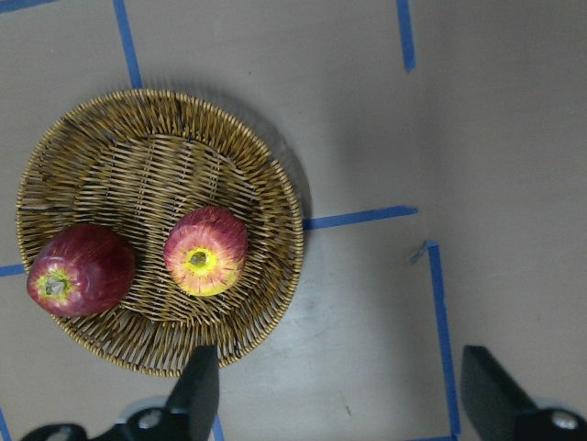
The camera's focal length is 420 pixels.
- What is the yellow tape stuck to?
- The tape is blue; it's on the grey surface.
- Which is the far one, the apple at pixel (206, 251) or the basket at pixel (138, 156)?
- the basket
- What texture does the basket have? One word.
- Woven
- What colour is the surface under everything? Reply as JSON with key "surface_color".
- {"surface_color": "grey"}
